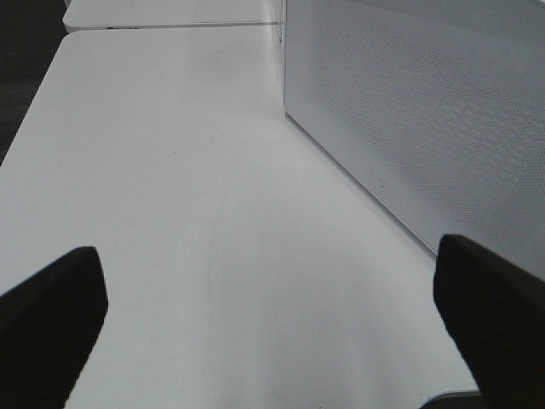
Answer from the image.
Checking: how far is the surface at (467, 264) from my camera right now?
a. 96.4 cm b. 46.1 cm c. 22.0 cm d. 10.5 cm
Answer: d
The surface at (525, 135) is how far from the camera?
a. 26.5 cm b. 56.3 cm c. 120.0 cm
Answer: a
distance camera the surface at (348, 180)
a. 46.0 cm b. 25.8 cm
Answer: a
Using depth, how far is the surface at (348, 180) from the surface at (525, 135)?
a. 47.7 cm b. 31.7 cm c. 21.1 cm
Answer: c
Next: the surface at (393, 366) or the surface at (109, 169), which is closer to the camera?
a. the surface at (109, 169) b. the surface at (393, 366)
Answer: b
